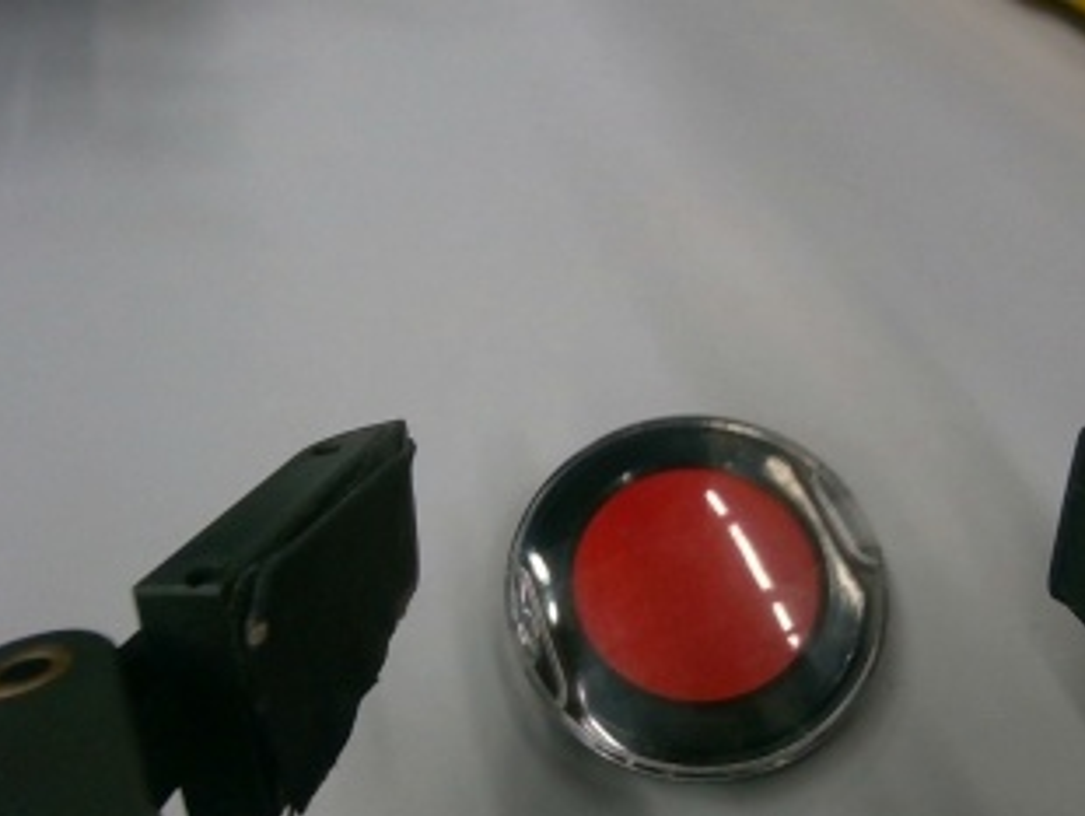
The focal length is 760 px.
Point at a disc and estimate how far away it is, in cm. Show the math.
Position in the image: (698, 590)
Edges: (509, 597), (883, 597)
Size in pixels = 883 − 509 = 374 px
Real size ≈ 6.0 cm
Depth = focal length × real size / size in pixels = 760 × 6.0 / 374 = 12.2 cm
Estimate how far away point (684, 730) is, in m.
0.111
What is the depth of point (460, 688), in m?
0.121
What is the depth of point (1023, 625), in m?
0.126
